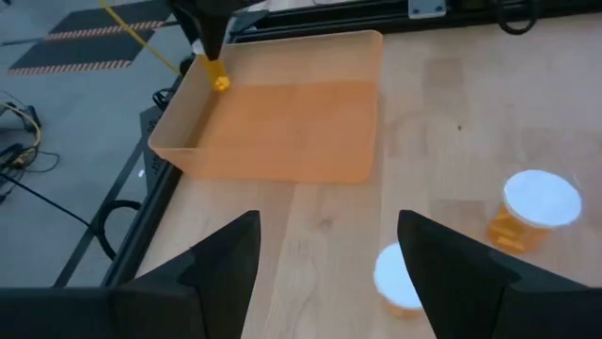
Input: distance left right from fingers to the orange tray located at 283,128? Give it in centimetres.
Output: left: 3.7 cm
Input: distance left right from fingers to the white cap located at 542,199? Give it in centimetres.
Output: right: 15.7 cm
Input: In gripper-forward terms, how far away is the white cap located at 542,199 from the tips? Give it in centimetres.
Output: 9.6 cm
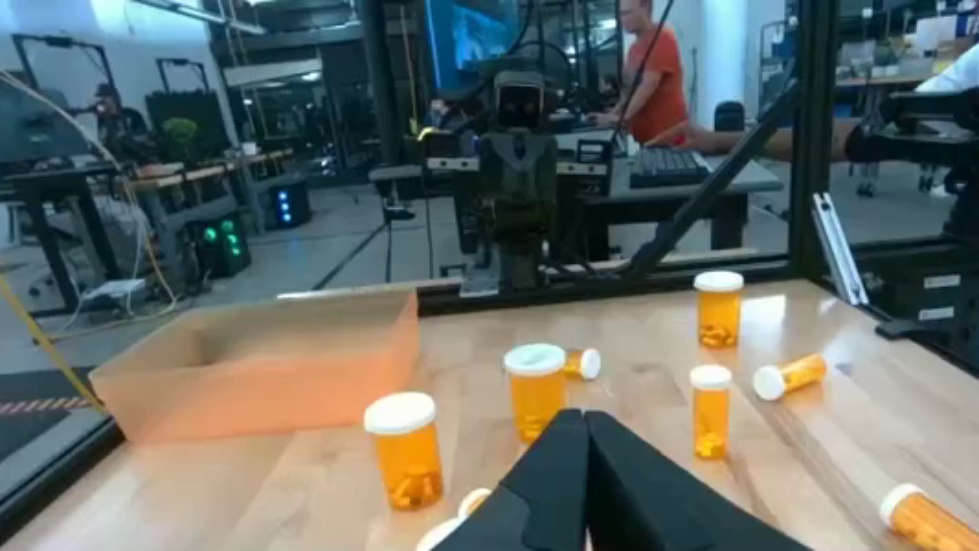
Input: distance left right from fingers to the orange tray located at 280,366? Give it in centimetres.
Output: left: 21.6 cm
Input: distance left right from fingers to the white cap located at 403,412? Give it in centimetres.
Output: left: 9.3 cm
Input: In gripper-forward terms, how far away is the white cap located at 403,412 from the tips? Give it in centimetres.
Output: 24.0 cm
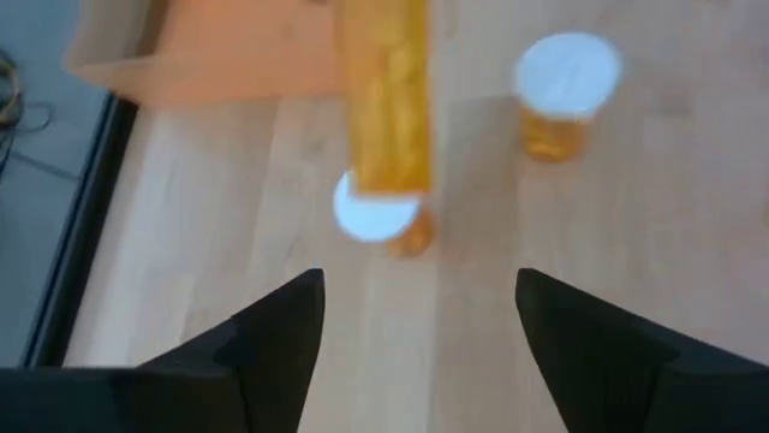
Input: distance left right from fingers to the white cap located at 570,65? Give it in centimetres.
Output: right: 7.6 cm
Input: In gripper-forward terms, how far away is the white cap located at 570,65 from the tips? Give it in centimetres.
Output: 10.2 cm
